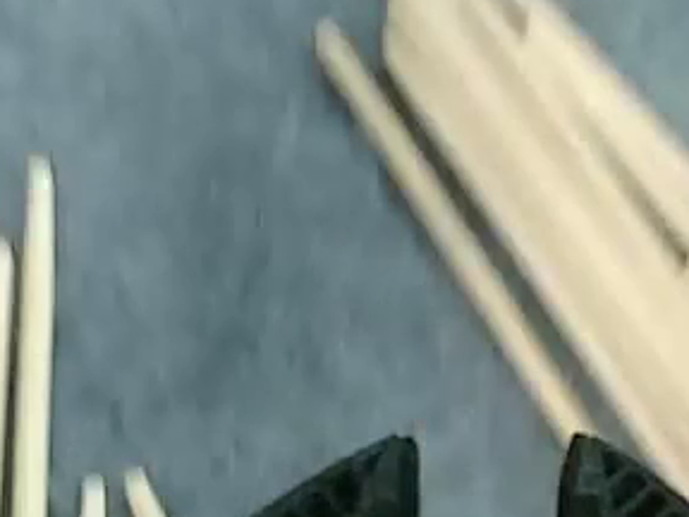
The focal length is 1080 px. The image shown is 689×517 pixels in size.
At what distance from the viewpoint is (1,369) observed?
223 millimetres

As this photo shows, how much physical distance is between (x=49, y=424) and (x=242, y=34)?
0.093 meters

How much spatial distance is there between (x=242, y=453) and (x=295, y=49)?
90 millimetres

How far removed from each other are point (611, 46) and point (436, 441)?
9.8 cm

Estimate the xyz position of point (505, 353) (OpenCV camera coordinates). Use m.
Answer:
(0.033, 0.020, 0.221)

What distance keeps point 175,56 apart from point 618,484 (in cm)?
16.4

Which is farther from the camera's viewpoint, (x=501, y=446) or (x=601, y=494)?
(x=501, y=446)

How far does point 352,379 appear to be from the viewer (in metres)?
0.221

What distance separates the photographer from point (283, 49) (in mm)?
245

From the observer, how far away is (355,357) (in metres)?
0.223

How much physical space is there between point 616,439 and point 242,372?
0.077 meters

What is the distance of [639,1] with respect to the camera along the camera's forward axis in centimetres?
24.4

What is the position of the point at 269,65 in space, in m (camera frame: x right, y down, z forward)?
(-0.016, -0.043, 0.244)

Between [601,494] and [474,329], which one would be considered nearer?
[601,494]

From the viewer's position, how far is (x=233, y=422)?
0.722 feet

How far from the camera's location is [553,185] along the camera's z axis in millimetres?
228

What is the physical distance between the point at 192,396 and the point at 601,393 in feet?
0.272

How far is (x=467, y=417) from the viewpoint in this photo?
0.713 ft

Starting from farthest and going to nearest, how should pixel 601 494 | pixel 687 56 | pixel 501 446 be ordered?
pixel 687 56 → pixel 501 446 → pixel 601 494

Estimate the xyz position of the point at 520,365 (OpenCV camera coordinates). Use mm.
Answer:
(36, 22, 218)

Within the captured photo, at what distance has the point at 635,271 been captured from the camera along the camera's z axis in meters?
0.223

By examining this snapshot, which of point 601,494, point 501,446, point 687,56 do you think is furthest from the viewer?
point 687,56
